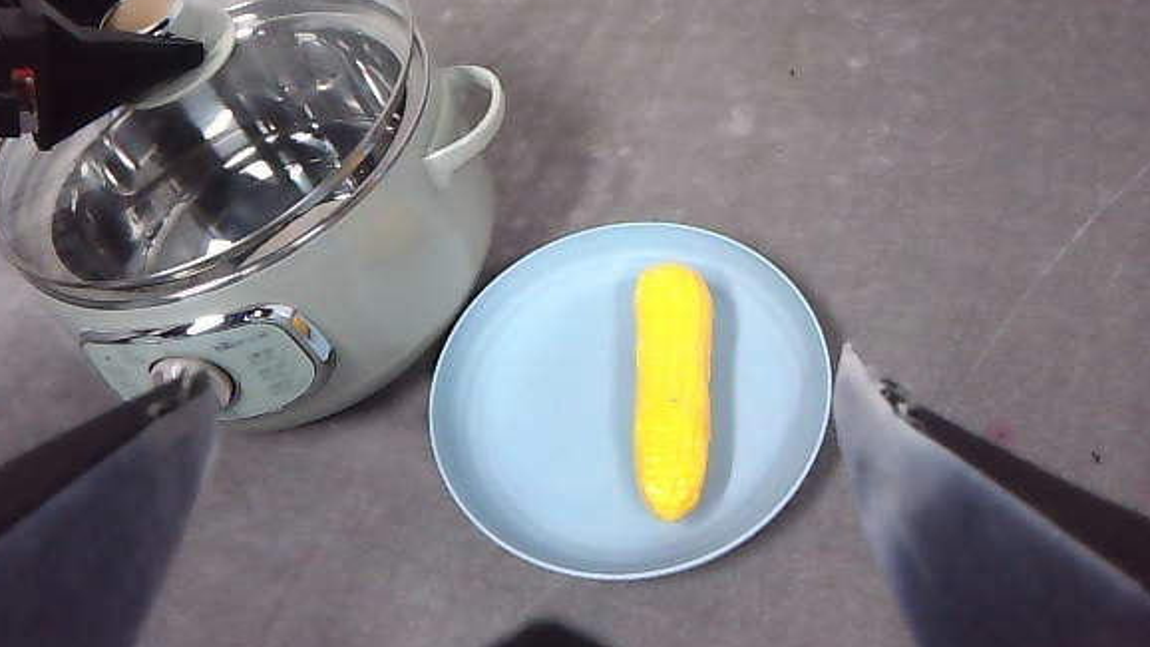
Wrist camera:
### Looking at the cob, how wide is it in cm?
3.4

### Tell me how far it is between the plate at (x=538, y=425) and the lid at (x=281, y=126). In cm, please.
25.0

### The lid and the plate: which one is nearer to the camera?
plate

### How far is the cob from me, looking through this camera in cm?
41.5

### How far does the cob extend at its longest in cm?
12.8

